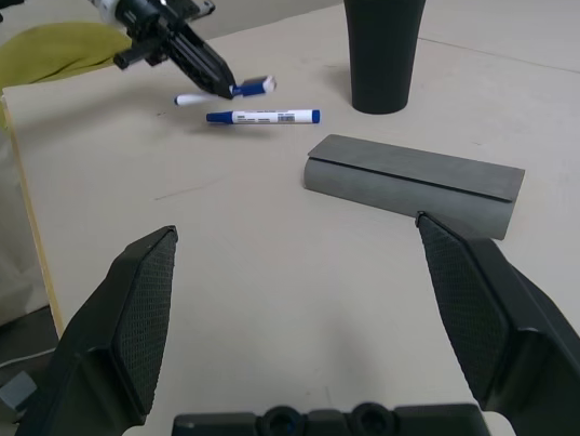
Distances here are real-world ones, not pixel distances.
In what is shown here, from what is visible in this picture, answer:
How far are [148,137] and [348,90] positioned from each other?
0.808ft

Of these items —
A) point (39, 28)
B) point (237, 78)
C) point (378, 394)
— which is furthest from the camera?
point (39, 28)

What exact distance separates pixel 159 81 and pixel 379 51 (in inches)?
13.22

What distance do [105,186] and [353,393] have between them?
294 millimetres

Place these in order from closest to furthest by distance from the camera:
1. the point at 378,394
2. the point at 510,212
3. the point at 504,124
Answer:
the point at 378,394 → the point at 510,212 → the point at 504,124

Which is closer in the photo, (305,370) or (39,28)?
(305,370)

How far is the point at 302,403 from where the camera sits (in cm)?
20.7

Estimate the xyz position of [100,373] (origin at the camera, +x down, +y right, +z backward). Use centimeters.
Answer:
(3.0, -3.7, -8.0)

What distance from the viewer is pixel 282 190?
0.35m

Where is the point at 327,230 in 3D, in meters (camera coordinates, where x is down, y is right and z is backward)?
(0.009, 0.027, -0.309)

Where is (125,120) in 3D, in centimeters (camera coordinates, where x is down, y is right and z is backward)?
(-11.9, -20.0, -50.3)

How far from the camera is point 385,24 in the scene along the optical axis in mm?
406

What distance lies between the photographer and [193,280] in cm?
27.6

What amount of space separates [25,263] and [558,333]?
1.38m

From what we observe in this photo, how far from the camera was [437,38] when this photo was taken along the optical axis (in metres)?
0.64

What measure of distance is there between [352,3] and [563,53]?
32.0 centimetres

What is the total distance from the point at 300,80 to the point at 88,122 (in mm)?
278

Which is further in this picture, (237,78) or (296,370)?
(237,78)

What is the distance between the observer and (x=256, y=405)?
207 millimetres

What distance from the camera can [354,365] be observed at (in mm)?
223

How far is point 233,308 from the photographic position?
0.26m

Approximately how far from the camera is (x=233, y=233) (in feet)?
1.02
